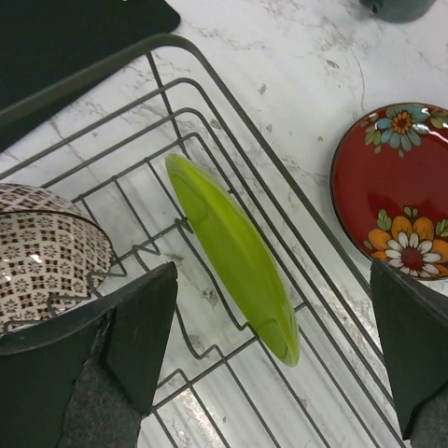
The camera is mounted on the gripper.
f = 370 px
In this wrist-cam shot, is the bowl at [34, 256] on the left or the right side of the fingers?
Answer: I'd say left.
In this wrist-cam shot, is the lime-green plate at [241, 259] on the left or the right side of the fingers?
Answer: I'd say left.
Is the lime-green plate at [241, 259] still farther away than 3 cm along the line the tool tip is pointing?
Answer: No
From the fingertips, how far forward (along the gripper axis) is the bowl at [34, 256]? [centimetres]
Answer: Still 7.4 cm.
